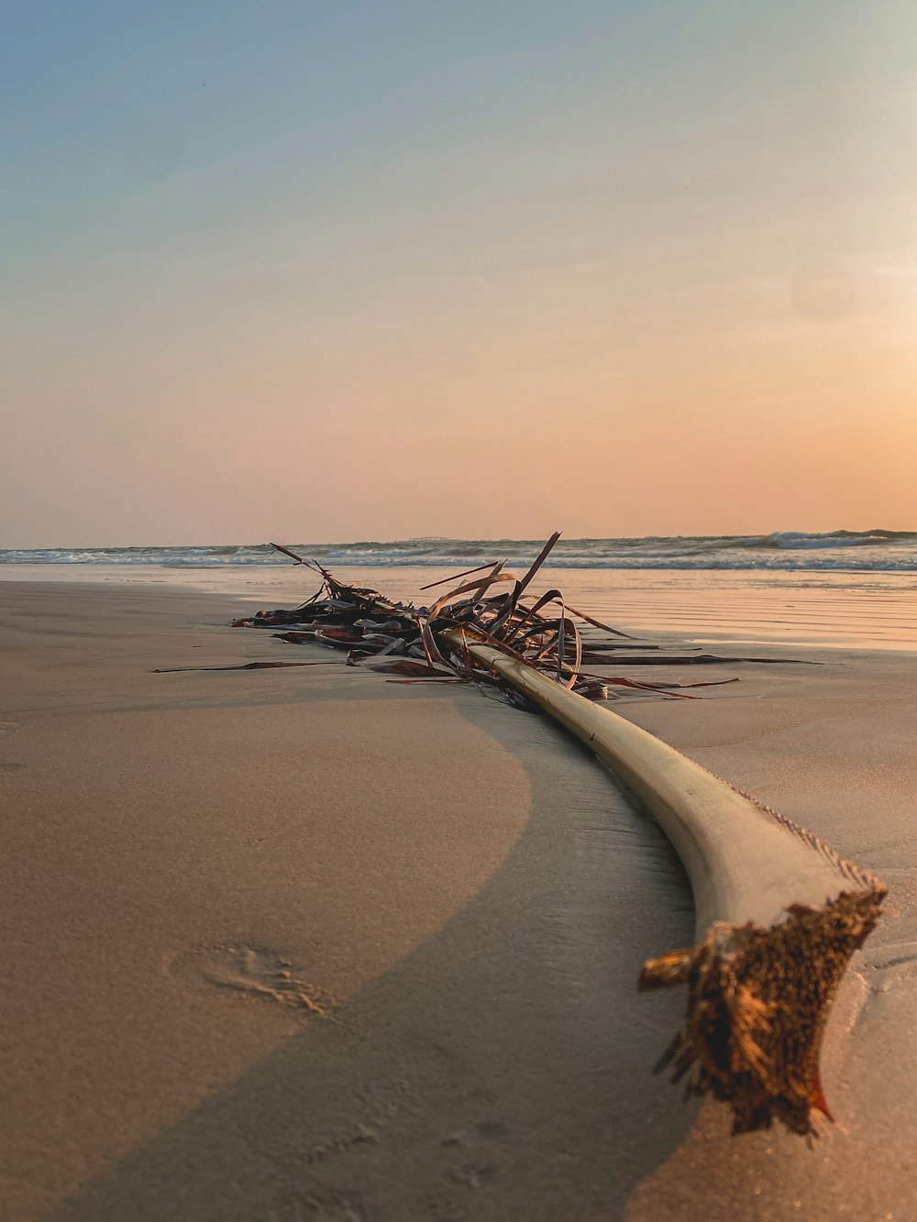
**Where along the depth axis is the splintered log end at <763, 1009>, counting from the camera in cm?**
71.5 cm

